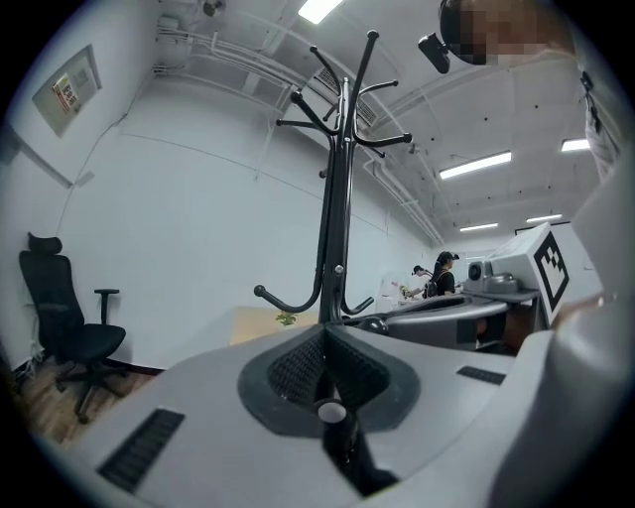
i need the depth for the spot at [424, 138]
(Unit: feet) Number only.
6
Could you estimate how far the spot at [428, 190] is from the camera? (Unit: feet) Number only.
11
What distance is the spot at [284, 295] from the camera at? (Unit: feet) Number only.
5
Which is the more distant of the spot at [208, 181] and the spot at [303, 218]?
spot at [303, 218]
